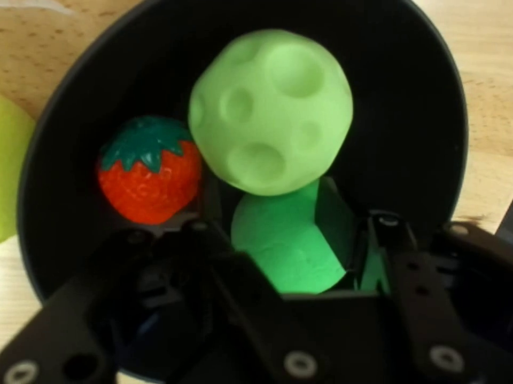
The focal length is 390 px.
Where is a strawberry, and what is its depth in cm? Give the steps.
Location: (150, 169)
Opposite edges: (121, 129), (180, 209)
Apparent size = √((180 − 121)² + (209 − 129)²) = 99 px
True size ≈ 4.0 cm
Depth = focal length × true size / apparent size = 390 × 4.0 / 99 = 15.8 cm
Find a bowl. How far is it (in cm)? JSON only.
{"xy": [397, 168], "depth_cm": 19.5}
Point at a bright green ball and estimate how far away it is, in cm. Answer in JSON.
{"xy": [271, 103], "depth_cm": 12.9}
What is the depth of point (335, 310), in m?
0.090
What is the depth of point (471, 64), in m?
0.215
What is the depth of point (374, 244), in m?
0.113
